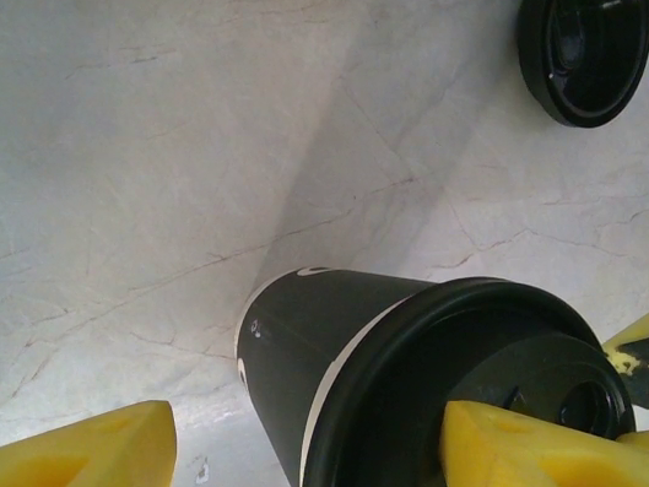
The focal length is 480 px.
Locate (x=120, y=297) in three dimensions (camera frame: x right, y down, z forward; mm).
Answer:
(-77, 20, 178)

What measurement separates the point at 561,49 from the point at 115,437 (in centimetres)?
27.1

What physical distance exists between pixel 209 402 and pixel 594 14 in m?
0.271

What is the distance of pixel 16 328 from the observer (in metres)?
0.163

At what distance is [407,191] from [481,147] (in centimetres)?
5.0

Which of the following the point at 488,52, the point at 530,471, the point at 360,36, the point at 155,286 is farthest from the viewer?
the point at 488,52

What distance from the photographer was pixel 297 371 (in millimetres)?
127

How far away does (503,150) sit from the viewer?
0.834ft

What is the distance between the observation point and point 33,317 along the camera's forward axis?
165mm

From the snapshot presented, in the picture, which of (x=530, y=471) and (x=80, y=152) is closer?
(x=530, y=471)

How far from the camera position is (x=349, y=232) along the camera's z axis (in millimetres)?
219

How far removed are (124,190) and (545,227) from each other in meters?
0.222

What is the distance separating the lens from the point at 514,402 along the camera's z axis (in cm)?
10.1

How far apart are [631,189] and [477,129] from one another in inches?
5.14

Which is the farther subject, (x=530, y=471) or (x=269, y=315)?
(x=269, y=315)

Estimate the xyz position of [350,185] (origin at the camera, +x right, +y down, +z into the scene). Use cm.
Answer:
(1.1, -2.6, 21.6)

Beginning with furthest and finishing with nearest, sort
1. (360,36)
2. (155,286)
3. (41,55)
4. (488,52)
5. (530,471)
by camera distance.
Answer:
(488,52) > (360,36) > (155,286) > (41,55) > (530,471)

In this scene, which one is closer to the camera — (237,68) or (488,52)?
(237,68)

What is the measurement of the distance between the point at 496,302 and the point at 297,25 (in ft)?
0.464

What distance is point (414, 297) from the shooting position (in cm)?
11.4

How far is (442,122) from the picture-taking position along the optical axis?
23.5 centimetres

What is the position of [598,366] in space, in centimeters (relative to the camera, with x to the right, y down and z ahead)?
(6.2, 2.8, 11.1)

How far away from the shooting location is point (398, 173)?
227mm
